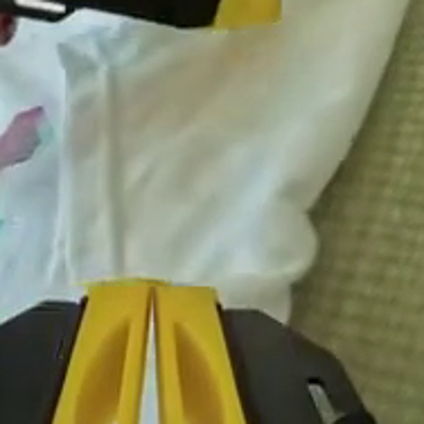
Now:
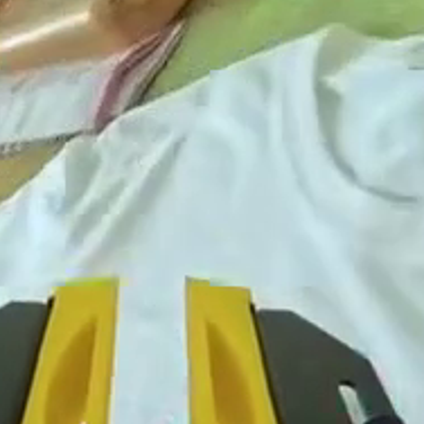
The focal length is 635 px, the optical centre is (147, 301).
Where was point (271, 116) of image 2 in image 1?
out of view
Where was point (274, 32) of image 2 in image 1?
out of view
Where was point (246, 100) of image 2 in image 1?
out of view
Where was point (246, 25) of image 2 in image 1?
out of view
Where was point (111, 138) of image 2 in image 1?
out of view
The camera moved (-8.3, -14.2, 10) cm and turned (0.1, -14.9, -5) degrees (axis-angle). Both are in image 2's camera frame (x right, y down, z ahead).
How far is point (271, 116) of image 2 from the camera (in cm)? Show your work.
In image 1: out of view, so can't triangulate
Depth: about 36.7 cm
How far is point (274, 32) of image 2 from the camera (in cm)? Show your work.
In image 1: out of view, so can't triangulate
Depth: about 41.7 cm
